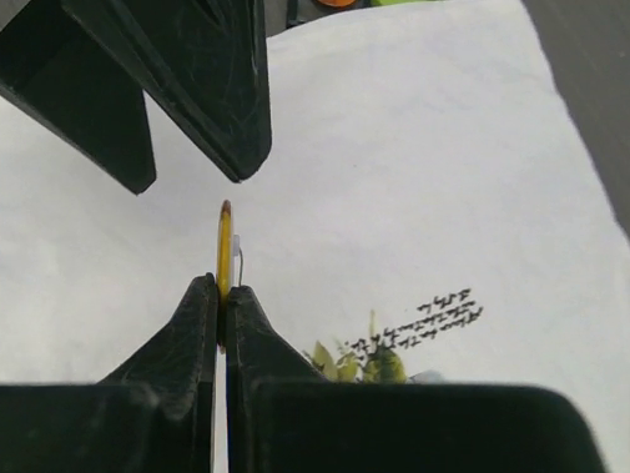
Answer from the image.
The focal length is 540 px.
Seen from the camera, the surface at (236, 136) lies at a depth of 13.6 centimetres.
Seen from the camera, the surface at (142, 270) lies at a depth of 35.0 centimetres.
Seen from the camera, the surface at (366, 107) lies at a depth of 44.1 centimetres.
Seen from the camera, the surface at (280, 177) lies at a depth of 40.1 centimetres.
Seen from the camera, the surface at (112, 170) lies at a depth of 20.5 centimetres.
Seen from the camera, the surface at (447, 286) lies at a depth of 42.0 centimetres.
